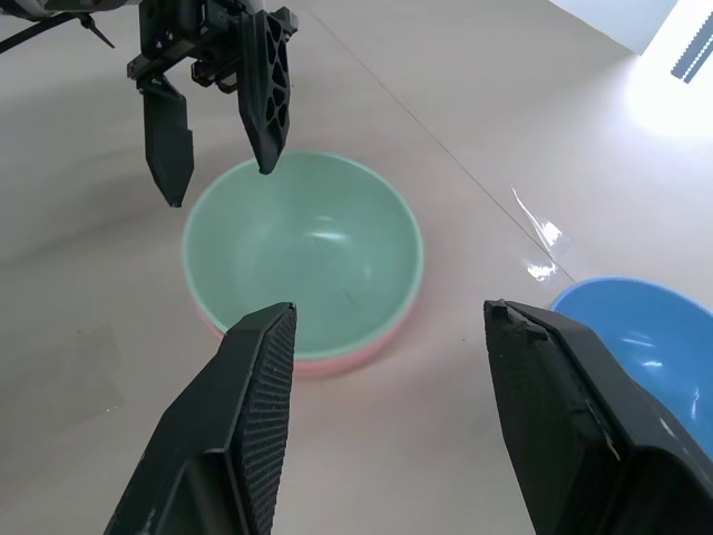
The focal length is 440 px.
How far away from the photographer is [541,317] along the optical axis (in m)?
0.081

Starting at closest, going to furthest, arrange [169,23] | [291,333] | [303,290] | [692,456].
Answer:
[692,456] → [291,333] → [169,23] → [303,290]

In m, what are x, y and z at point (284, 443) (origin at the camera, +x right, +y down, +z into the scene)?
(-0.013, 0.034, 0.083)

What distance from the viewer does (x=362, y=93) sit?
468 millimetres

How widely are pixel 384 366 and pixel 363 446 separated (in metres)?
0.052

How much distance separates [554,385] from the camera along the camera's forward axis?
66mm

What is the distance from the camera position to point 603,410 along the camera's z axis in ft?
0.198

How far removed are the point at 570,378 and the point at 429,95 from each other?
46.6 cm

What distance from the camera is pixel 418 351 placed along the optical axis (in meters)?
0.291

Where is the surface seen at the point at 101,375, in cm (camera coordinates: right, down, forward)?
(-15.0, 6.5, 26.4)

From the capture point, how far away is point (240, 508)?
6.1 cm

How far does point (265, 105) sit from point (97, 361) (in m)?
0.187

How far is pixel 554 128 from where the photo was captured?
0.473m

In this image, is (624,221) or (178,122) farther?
(624,221)

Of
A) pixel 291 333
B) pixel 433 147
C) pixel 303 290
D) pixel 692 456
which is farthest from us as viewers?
pixel 433 147

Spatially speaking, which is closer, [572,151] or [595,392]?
[595,392]

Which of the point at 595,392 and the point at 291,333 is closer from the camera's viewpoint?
the point at 595,392

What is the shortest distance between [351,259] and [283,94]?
0.446 ft

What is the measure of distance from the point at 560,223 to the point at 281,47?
0.928 ft

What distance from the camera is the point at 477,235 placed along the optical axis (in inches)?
14.34

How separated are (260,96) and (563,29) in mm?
616

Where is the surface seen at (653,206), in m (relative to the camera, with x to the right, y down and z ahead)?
(0.289, -0.058, 0.415)

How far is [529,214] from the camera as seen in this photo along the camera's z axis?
388mm
